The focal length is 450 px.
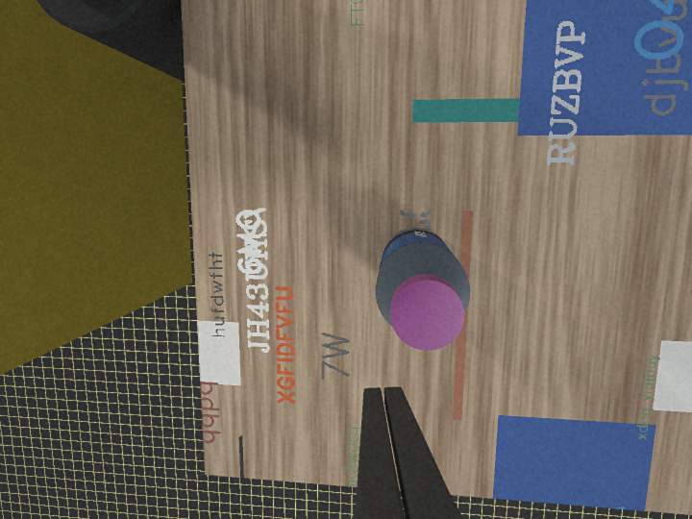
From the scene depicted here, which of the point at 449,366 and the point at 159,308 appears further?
the point at 159,308

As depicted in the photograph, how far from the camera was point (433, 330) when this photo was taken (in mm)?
187

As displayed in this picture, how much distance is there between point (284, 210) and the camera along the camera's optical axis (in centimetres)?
32.1

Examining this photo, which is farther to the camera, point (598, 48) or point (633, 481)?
point (633, 481)

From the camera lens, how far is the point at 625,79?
0.28 meters

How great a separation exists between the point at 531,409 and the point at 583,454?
50 millimetres

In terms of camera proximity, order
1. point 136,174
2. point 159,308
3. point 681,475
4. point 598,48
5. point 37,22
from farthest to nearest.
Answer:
point 159,308 → point 136,174 → point 37,22 → point 681,475 → point 598,48

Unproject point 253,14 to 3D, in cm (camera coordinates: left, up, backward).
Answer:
(6.2, 16.3, -30.1)

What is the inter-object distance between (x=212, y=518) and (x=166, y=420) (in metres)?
0.30

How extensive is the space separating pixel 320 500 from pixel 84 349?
0.73 meters

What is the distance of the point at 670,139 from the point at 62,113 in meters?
0.75

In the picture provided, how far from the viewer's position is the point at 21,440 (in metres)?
1.24

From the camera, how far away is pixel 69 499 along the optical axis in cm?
125.7

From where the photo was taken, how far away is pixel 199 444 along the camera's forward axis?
118.1 cm

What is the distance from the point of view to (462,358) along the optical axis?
324mm

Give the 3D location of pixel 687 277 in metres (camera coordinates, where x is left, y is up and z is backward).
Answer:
(-0.225, -0.012, -0.297)

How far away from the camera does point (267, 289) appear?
332 millimetres

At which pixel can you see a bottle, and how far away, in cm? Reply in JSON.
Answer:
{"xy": [422, 292], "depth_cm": 18.5}
